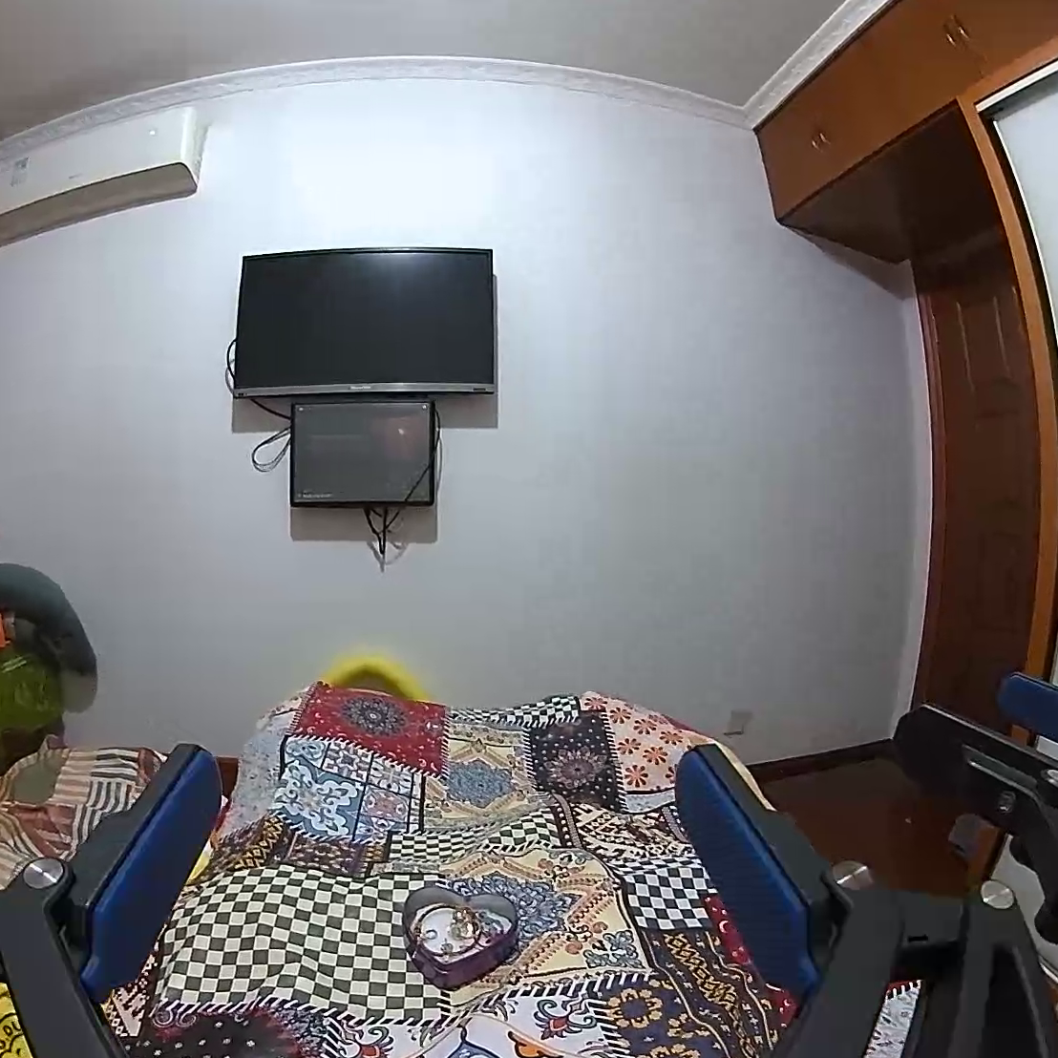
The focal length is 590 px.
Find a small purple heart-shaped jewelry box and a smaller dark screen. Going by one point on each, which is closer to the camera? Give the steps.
Small purple heart-shaped jewelry box: at (459, 934), depth: about 43.6 cm
Smaller dark screen: at (364, 454), depth: about 152.4 cm
Comparison: 43.6 < 152.4
Closer to the camera: small purple heart-shaped jewelry box
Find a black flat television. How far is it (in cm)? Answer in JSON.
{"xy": [367, 323], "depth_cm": 147.6}
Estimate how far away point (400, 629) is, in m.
1.68
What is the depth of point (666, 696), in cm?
177.0
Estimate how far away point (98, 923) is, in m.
0.07
